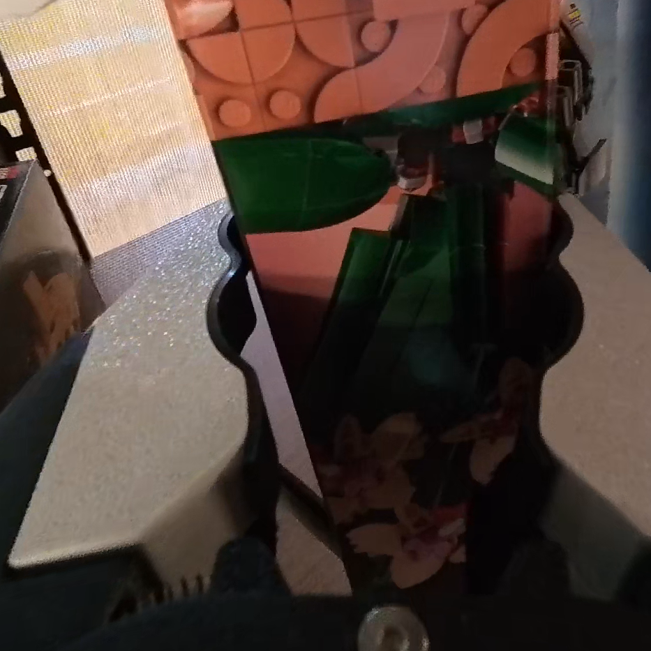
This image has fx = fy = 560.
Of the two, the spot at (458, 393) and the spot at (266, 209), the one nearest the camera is the spot at (266, 209).
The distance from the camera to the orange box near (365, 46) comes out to 0.081 m.
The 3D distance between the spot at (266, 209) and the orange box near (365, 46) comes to 0.032 m.
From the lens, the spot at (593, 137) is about 0.203 m away.
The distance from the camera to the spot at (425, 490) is 0.146 m.
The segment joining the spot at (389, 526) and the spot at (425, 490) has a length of 0.016 m.
